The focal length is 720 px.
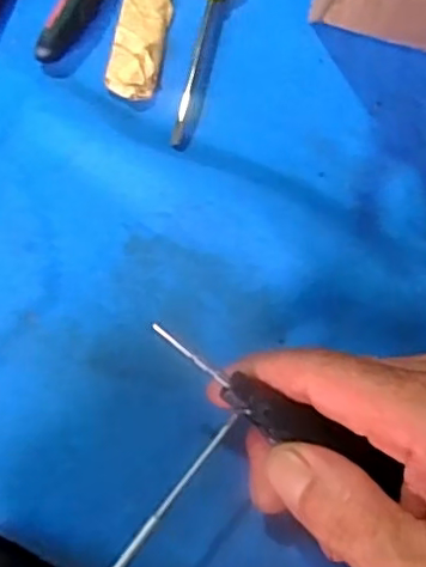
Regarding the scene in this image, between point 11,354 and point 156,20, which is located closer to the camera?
point 11,354

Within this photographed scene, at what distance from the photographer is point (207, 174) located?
308 millimetres

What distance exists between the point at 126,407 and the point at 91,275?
56mm

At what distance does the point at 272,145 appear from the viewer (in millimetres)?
317

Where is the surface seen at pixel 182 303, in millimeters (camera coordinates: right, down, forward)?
(-13, 8, 303)

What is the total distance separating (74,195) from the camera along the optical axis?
309 mm

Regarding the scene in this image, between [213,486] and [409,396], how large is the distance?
0.312 ft

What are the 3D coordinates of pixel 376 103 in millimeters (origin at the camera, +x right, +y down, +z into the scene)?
(75, -82, 322)

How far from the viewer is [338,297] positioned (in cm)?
30.0

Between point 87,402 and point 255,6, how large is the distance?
0.643ft

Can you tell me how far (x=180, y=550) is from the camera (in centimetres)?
28.0

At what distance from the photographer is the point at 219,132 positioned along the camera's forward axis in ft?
1.037

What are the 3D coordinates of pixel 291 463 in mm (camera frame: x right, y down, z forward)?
(26, 59, 241)

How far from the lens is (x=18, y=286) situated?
0.301 meters

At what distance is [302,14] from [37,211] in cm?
15.3

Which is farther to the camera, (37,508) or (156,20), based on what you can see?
(156,20)

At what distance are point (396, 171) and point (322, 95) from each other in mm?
49

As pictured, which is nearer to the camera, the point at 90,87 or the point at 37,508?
the point at 37,508

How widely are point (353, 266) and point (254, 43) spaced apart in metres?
0.115

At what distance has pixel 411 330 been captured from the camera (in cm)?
29.6

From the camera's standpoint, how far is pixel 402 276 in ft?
0.981
